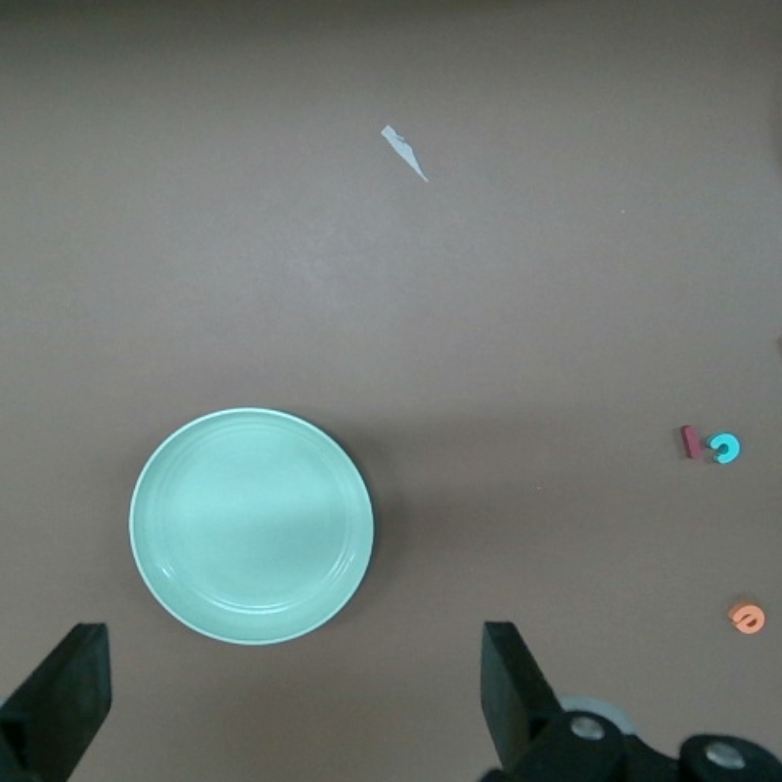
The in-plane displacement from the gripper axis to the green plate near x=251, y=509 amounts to 6 centimetres left and 6 centimetres down.
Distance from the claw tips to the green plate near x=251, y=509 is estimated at 37 centimetres.
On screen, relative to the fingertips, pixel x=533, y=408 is higher.
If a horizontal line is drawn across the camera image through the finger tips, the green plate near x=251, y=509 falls above it.
